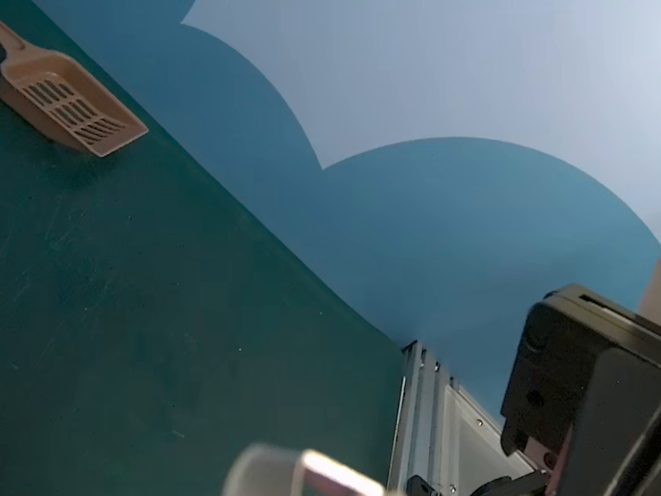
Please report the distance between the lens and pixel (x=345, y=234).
Roughly 653mm.

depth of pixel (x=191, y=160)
Somewhere near 593mm.

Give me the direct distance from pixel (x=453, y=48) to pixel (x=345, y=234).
Roughly 242mm in a straight line.

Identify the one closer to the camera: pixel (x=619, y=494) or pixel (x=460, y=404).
Pretty sure it's pixel (x=619, y=494).

